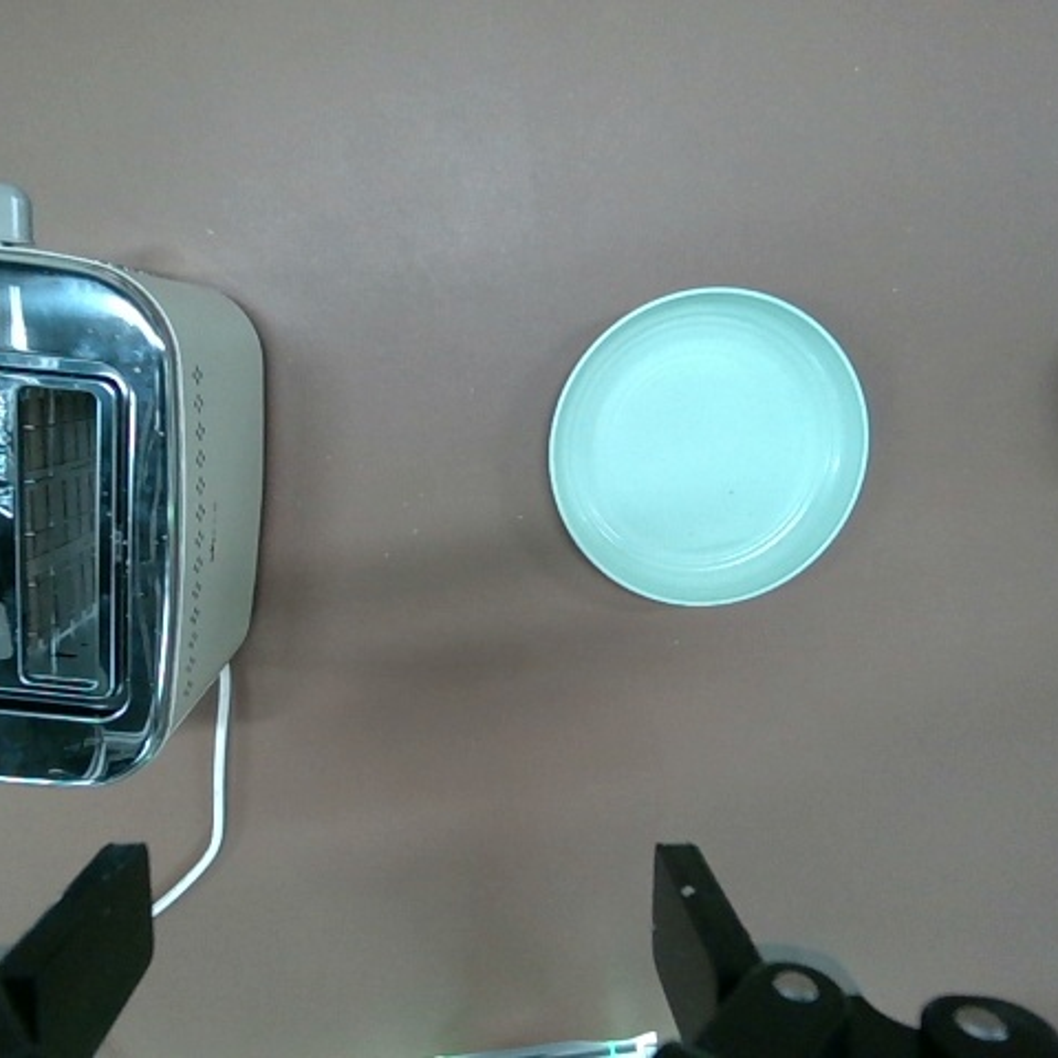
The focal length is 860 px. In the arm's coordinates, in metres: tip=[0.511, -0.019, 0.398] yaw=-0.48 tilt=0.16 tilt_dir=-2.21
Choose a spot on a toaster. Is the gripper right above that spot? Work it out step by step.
Toaster: at (47, 413)
Spot straight below the gripper: (458, 481)
Offset right in the picture ~ -0.181 m
Offset up in the picture ~ 0.065 m
Picture right, in the arm's axes = (cos(yaw), sin(yaw)) = (cos(-0.48), sin(-0.48)) = (0.887, -0.462)
Picture up, in the arm's axes = (-sin(yaw), cos(yaw)) = (0.462, 0.887)
Move = offset right * picture right + offset up * picture up = -0.181 * (0.887, -0.462) + 0.065 * (0.462, 0.887) = (-0.131, 0.141) m
Target = tip + move = (0.511, -0.019) + (-0.131, 0.141) = (0.380, 0.122) m
Length of the move = sqrt((-0.131)**2 + 0.141**2) = 0.192 m
Lined up (within 0.02 m)? 0.192 >= 0.02, so no
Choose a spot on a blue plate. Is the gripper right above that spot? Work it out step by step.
Blue plate: at (708, 435)
Spot straight below the gripper: (458, 481)
Offset right in the picture ~ 0.160 m
Offset up in the picture ~ 0.029 m
Picture right, in the arm's axes = (cos(yaw), sin(yaw)) = (cos(-0.48), sin(-0.48)) = (0.887, -0.462)
Picture up, in the arm's axes = (-sin(yaw), cos(yaw)) = (0.462, 0.887)
Move = offset right * picture right + offset up * picture up = 0.160 * (0.887, -0.462) + 0.029 * (0.462, 0.887) = (0.155, -0.048) m
Target = tip + move = (0.511, -0.019) + (0.155, -0.048) = (0.666, -0.067) m
Length of the move = sqrt(0.155**2 + (-0.048)**2) = 0.162 m
Lined up (within 0.02 m)? 0.162 >= 0.02, so no
